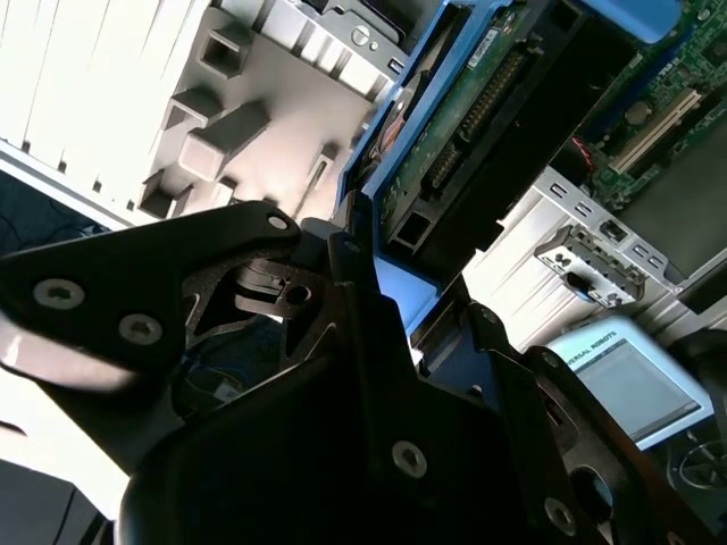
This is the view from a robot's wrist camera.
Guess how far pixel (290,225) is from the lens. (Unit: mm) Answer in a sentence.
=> The camera is separated from pixel (290,225) by 112 mm.
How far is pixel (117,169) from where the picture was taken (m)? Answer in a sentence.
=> The distance between the lens and pixel (117,169) is 0.483 m.
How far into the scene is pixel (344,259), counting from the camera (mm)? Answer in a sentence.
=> From the viewpoint of this photo, pixel (344,259) is 110 mm away.
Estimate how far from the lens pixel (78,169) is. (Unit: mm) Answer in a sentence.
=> In this image, the depth of pixel (78,169) is roughly 486 mm.
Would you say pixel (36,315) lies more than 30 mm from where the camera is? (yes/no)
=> Yes.
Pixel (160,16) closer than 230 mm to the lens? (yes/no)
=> No.
